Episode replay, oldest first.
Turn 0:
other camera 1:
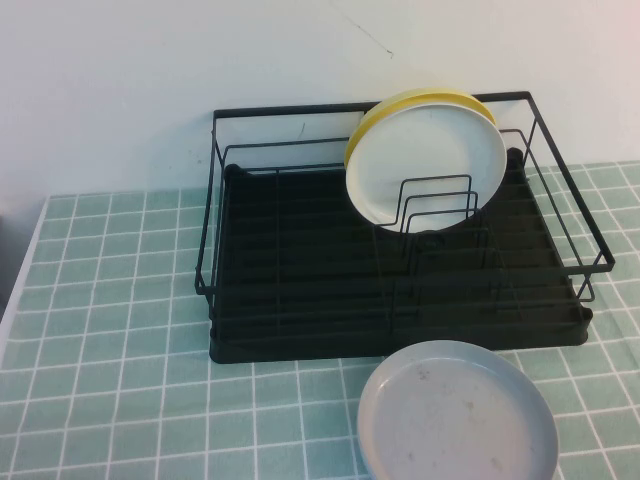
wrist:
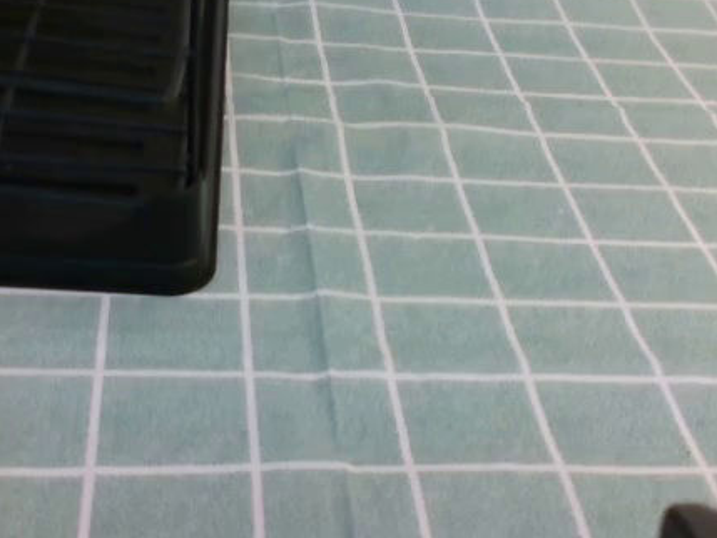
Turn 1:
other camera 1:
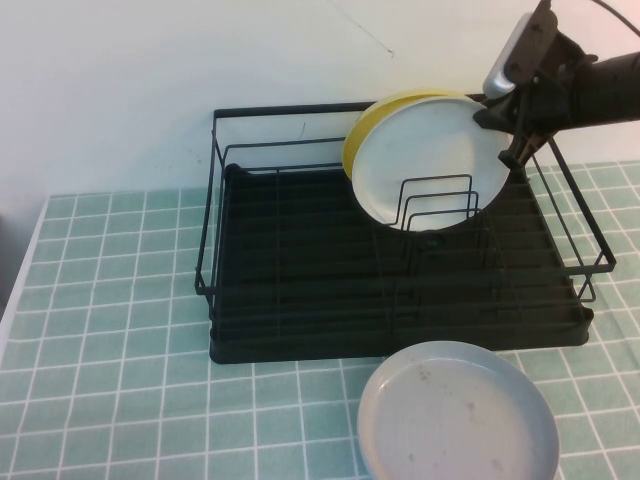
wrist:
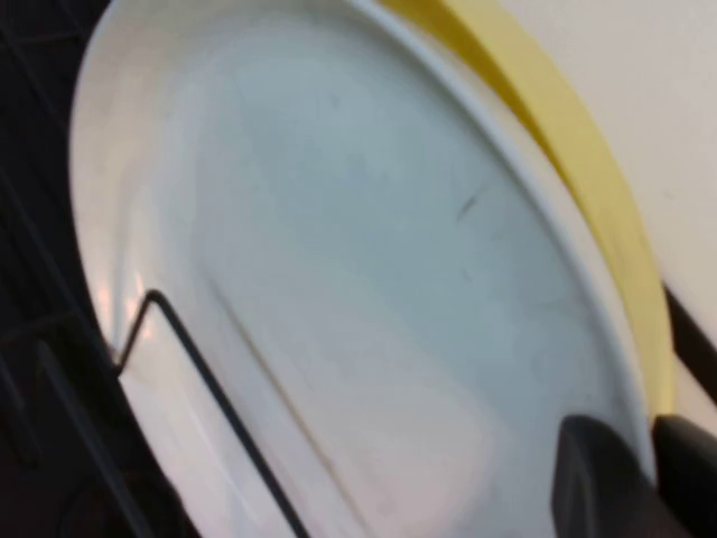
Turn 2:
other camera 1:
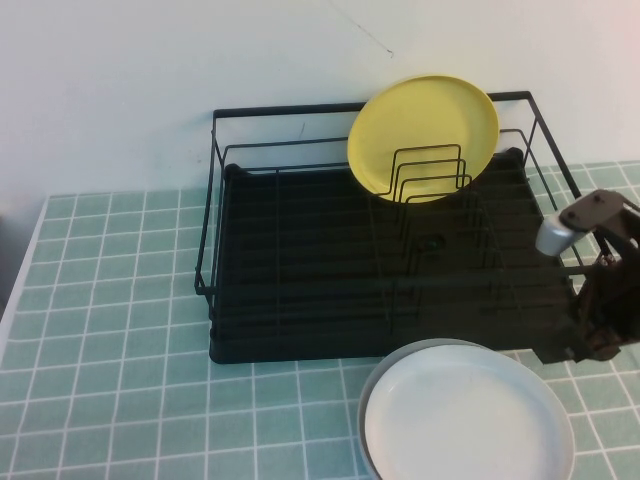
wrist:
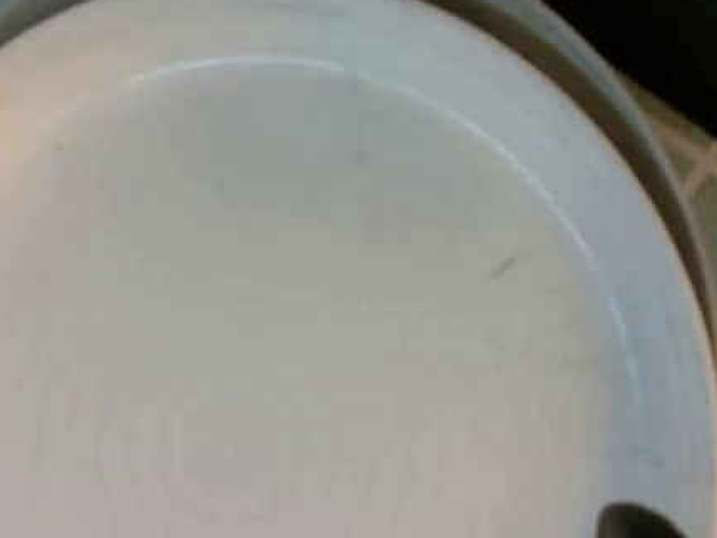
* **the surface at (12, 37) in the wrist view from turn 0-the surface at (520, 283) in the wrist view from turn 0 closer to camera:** the surface at (520, 283) in the wrist view from turn 0
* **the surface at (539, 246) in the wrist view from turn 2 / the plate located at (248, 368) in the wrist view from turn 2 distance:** 0.07 m
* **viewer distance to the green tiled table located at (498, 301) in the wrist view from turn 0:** 0.40 m
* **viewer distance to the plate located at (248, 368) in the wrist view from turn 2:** 0.23 m
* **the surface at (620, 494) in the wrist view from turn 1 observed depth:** 0.09 m
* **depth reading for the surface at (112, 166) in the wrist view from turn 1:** 0.19 m
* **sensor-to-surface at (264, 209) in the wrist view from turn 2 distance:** 0.23 m
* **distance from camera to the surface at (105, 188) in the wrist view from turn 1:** 0.20 m
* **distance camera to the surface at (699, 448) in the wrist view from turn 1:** 0.10 m
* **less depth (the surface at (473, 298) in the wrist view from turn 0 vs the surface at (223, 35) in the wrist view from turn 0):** the surface at (473, 298) in the wrist view from turn 0
